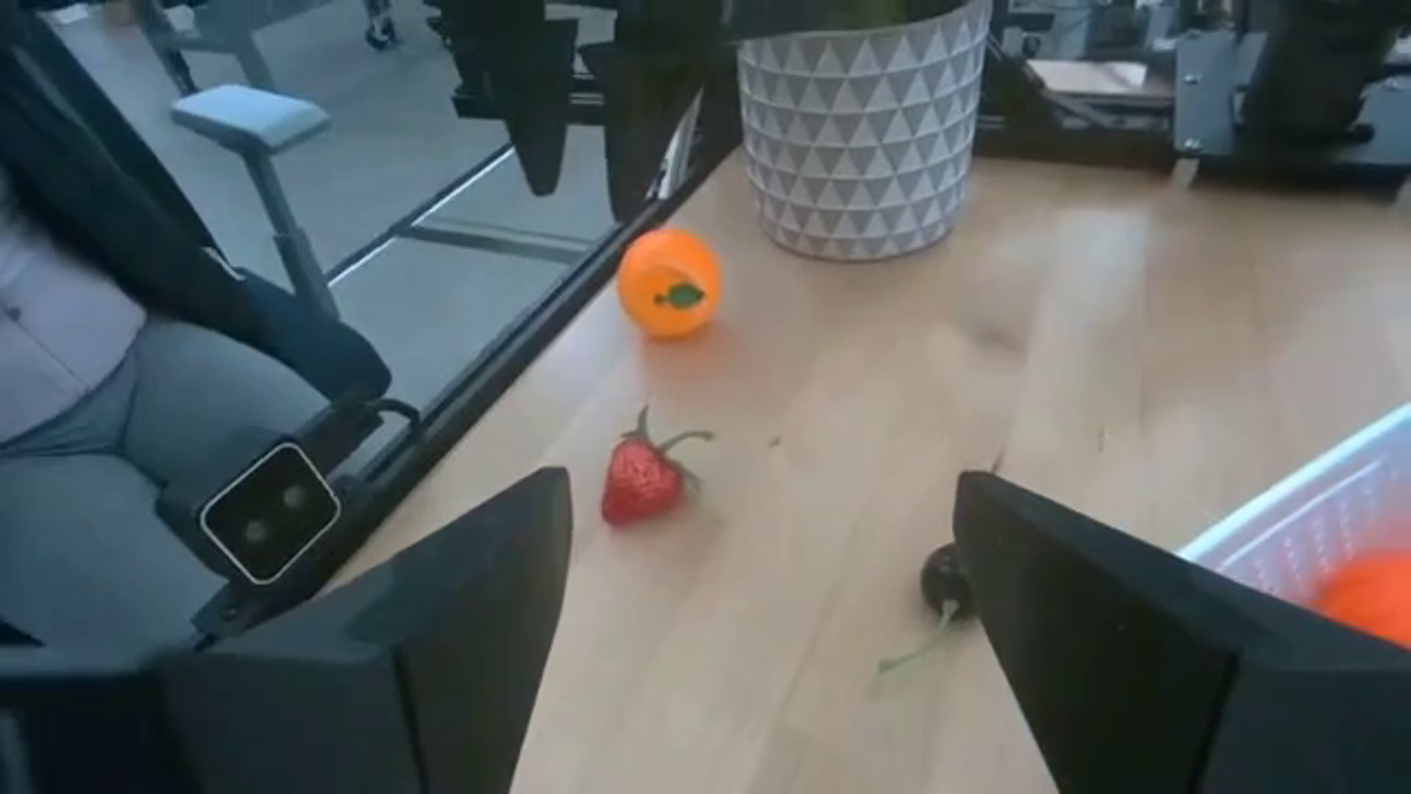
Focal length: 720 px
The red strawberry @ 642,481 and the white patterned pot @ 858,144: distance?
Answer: approx 8.3 inches
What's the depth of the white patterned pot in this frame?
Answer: Its depth is about 14.4 inches.
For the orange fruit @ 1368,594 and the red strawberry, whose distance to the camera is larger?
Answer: The red strawberry is the farther one.
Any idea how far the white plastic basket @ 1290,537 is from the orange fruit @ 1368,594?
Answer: My estimate is 2.0 inches.
